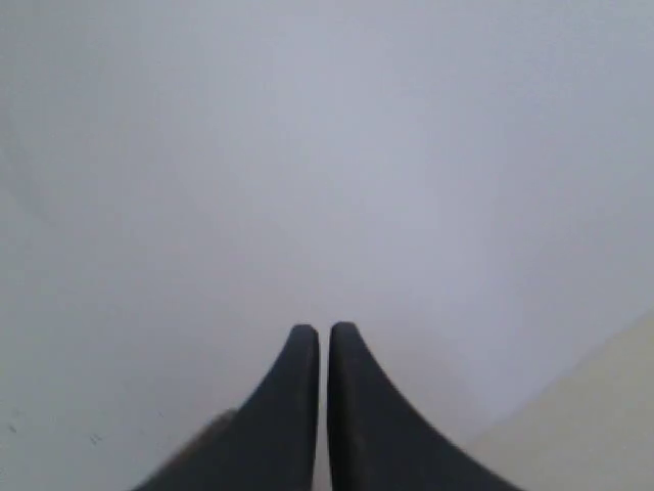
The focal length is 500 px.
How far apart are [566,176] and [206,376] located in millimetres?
401

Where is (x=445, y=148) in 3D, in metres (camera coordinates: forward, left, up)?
(0.492, -0.117, 0.077)

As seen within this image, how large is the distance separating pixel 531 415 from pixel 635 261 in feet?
0.64

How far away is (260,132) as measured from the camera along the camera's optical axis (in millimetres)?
460

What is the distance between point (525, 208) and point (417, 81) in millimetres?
167

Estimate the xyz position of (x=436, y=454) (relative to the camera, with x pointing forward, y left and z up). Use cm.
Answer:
(7.0, -1.5, -3.1)

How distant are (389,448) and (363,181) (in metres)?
0.42

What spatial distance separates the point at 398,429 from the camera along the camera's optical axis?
0.08 meters

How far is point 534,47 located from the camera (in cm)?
49.7

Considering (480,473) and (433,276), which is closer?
(480,473)

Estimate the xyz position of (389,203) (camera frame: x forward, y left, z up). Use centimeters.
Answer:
(48.5, -6.2, 2.4)

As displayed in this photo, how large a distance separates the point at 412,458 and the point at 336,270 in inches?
16.14

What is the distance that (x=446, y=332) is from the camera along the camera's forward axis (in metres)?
0.50

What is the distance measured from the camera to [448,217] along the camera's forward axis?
1.626 feet

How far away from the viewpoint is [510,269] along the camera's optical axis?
0.51m

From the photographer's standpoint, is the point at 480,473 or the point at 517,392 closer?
the point at 480,473

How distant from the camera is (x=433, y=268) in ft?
1.62

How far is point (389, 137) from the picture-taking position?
0.48 meters

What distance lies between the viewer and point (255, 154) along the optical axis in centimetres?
46.1

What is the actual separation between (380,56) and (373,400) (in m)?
0.44
